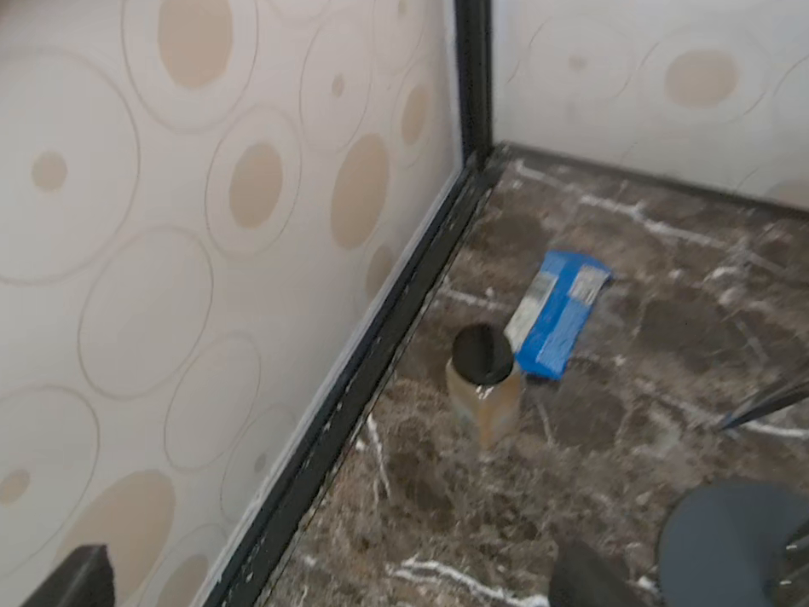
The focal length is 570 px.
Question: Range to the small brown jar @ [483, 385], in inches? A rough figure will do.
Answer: Looks like 16in.

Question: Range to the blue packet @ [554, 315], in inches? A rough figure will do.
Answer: Looks like 20in.

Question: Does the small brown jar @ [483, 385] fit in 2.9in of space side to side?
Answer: yes

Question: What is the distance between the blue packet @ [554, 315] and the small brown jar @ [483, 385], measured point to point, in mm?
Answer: It's about 148mm.

